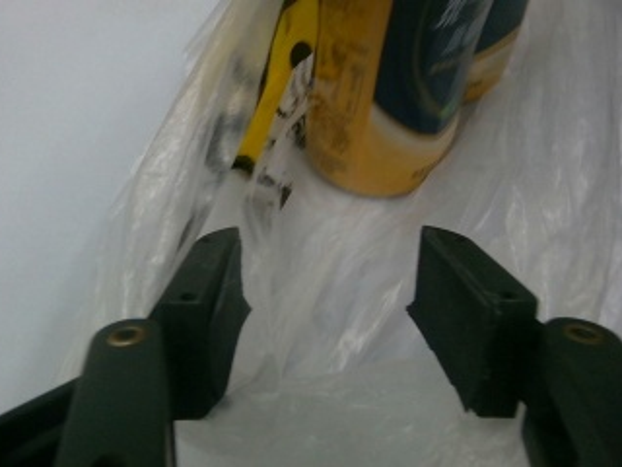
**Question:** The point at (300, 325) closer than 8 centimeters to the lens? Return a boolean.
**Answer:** false

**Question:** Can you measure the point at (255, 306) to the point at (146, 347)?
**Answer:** 86 millimeters

